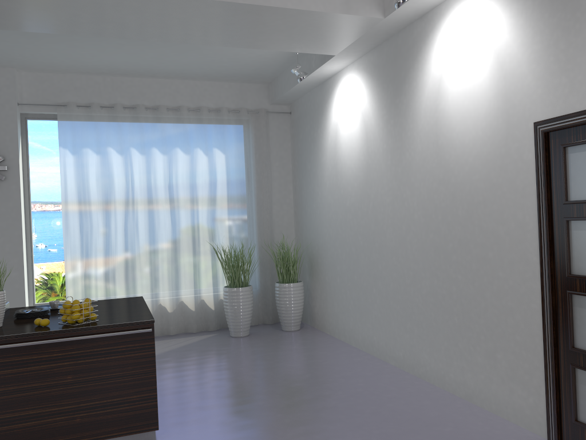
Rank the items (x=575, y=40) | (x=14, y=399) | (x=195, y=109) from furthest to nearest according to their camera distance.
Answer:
(x=195, y=109) > (x=14, y=399) > (x=575, y=40)

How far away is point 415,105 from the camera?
14.9 feet

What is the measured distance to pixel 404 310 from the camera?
15.9 feet

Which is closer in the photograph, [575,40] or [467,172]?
[575,40]

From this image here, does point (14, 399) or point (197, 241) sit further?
point (197, 241)

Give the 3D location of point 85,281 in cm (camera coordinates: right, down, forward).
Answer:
(-265, 79, 649)

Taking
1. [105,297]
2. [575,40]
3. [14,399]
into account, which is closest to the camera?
[575,40]

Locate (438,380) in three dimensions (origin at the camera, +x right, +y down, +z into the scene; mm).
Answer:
(1254, 1382, 4386)

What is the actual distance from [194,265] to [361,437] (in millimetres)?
4051

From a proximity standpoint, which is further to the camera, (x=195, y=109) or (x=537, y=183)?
(x=195, y=109)

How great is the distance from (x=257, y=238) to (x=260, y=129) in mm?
1581

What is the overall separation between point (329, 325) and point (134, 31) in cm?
409

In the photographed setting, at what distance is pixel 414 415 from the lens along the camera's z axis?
12.4 ft

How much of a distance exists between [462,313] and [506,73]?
184cm

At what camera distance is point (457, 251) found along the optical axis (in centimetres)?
407

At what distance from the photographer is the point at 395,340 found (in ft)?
16.5

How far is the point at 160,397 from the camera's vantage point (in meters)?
4.44

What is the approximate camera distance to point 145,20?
4212 mm

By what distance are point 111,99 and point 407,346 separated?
4.86 meters

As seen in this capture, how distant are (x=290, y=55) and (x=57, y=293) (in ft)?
13.9

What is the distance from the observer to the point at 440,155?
13.9 feet

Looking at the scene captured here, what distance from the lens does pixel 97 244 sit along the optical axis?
6581 mm

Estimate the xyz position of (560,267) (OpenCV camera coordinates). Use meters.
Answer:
(1.67, 0.30, 3.17)
